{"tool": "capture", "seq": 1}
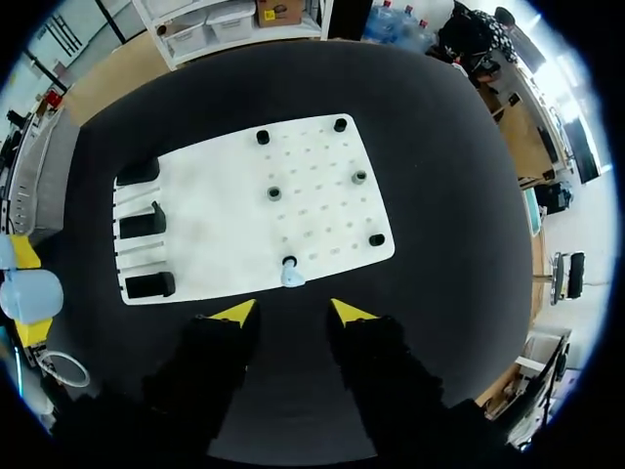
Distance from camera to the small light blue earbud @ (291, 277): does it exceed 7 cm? yes
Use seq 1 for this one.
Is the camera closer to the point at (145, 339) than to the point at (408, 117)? yes
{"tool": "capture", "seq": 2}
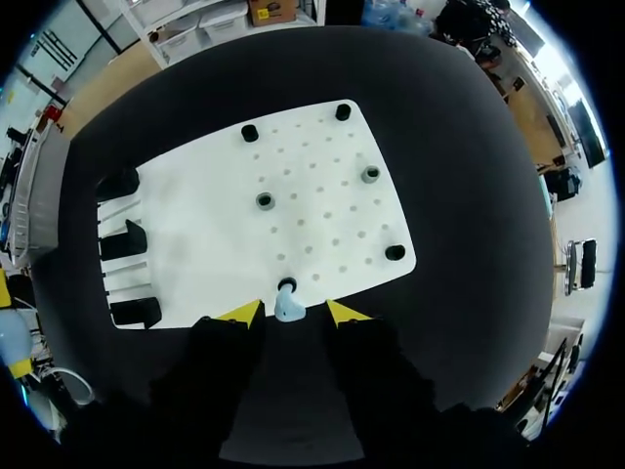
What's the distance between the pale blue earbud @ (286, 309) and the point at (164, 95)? 27.6 cm
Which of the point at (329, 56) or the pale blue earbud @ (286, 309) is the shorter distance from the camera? the pale blue earbud @ (286, 309)
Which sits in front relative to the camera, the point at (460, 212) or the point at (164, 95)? the point at (460, 212)
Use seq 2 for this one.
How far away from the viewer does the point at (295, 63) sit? 17.8 cm
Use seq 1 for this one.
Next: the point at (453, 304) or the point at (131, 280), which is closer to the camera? the point at (131, 280)
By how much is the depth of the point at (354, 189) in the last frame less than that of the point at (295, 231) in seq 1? 3.1 cm
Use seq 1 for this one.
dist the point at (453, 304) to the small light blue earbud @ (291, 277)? 20.2 cm
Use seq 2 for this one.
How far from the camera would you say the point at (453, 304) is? 14.3 cm
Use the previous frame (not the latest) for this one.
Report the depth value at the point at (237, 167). 18.6 cm
